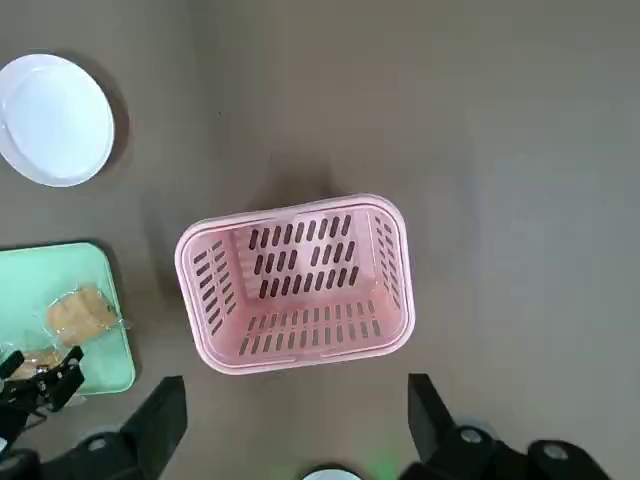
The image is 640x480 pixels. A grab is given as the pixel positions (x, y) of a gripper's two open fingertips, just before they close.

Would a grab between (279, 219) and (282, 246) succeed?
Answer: No

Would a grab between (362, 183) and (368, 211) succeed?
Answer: No

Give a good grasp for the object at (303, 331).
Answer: [[283, 195], [288, 224]]

